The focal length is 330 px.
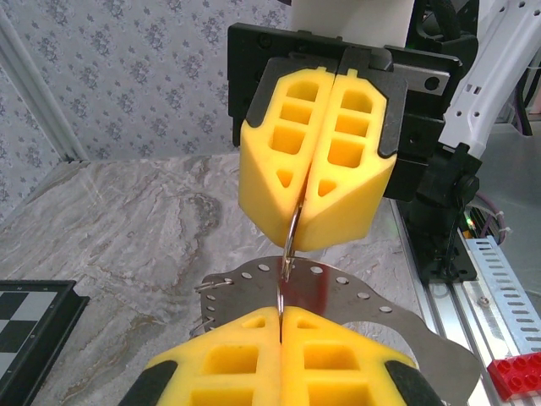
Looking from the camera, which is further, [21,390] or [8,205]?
[8,205]

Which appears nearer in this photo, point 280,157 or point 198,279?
point 280,157

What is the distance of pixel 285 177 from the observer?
100 mm

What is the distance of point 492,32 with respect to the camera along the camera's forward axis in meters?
0.364

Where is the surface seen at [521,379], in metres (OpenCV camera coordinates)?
(0.236, 0.168, 0.314)

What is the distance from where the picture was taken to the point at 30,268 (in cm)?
52.7

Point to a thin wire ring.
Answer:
(289, 241)

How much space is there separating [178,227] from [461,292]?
432 millimetres

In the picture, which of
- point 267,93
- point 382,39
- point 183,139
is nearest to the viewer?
point 267,93

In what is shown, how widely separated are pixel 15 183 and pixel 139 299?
0.459 meters

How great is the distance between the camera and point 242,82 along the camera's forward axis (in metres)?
0.152

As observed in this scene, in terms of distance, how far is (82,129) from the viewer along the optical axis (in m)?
0.802

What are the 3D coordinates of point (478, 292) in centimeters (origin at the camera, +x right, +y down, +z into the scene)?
(25.5, 11.1, 41.2)

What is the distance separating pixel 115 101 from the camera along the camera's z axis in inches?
29.48

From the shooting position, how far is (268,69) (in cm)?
12.2

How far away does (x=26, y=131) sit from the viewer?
0.723 metres

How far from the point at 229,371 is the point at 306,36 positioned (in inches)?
4.92

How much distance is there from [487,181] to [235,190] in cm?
43.9
